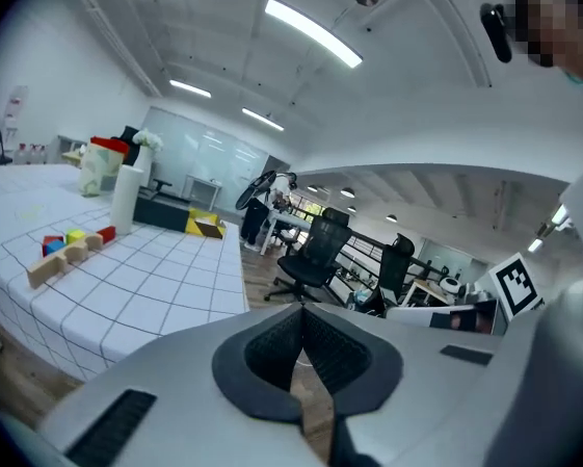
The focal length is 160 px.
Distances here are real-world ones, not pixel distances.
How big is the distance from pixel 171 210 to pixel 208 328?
548mm

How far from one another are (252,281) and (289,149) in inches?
179.08

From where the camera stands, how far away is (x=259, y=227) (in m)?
2.648

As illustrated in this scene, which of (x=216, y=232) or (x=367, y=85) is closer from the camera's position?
(x=216, y=232)

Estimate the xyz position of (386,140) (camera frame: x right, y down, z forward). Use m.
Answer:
(1.588, -1.567, 2.146)

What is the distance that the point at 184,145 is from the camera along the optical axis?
3.788 meters

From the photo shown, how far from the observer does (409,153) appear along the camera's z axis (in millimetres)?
1727

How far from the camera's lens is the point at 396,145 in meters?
1.950

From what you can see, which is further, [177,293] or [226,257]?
[226,257]

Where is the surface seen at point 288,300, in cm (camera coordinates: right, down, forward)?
(-4.0, 74.9, 170.0)

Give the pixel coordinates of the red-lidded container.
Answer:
(104, 163)

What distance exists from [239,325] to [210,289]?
289mm

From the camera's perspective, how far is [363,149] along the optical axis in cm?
261.3

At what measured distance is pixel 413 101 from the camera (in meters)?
1.635

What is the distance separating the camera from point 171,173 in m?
3.825

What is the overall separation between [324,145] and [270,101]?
2.160 meters

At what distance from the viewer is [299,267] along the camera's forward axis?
1572 millimetres

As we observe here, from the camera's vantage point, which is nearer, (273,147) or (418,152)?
(418,152)
